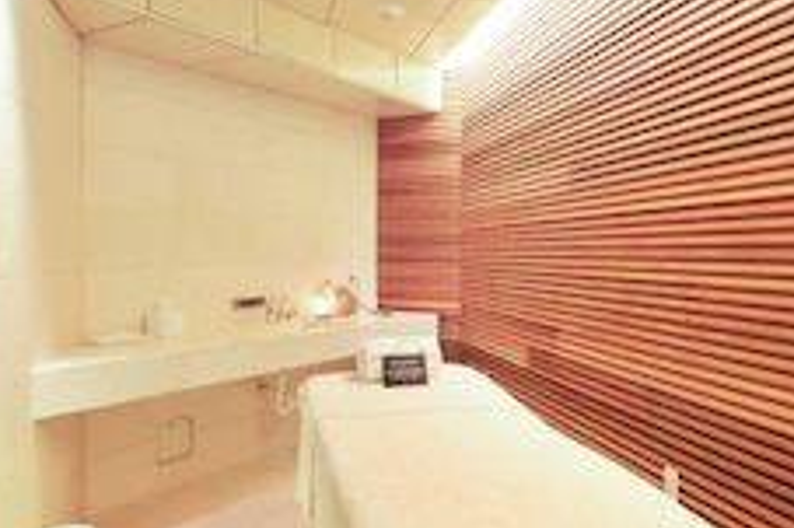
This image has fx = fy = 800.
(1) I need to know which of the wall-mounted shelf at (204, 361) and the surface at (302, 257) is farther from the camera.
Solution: surface at (302, 257)
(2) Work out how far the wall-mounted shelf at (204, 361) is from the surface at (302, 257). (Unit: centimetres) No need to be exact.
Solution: 109
